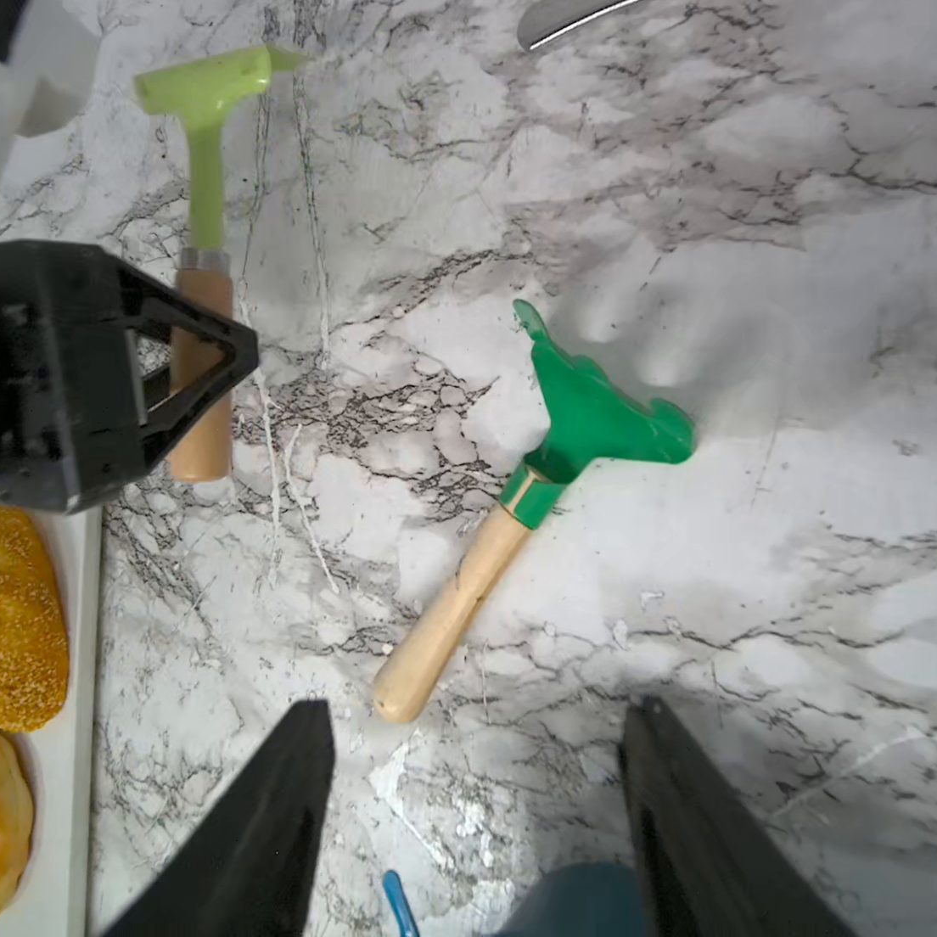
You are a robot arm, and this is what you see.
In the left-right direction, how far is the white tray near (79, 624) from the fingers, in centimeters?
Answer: For the white tray near (79, 624): 24cm left.
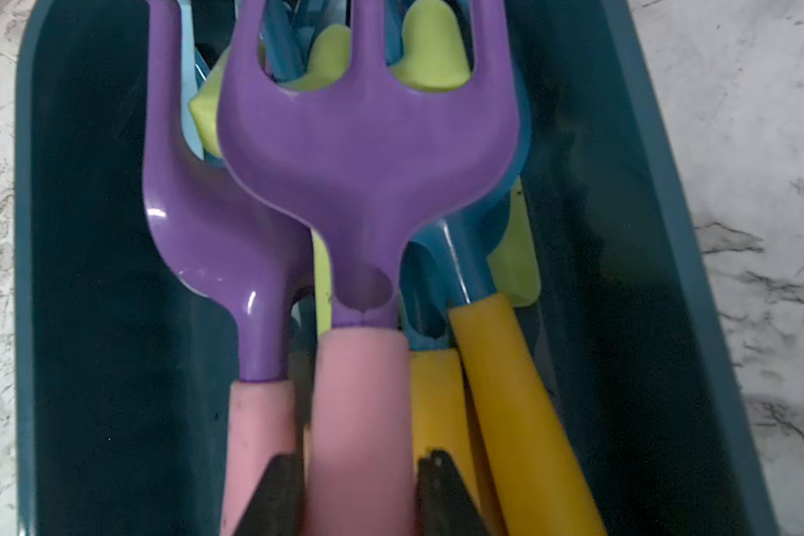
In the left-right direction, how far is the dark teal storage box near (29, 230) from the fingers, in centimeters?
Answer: For the dark teal storage box near (29, 230): 9cm left.
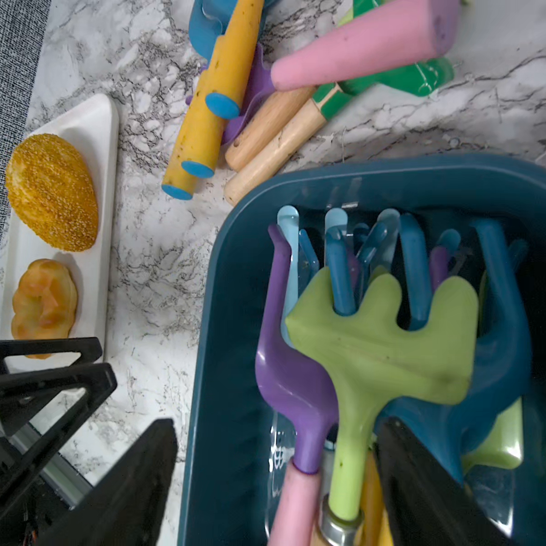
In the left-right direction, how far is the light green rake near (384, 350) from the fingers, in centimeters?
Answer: For the light green rake near (384, 350): 4cm right.
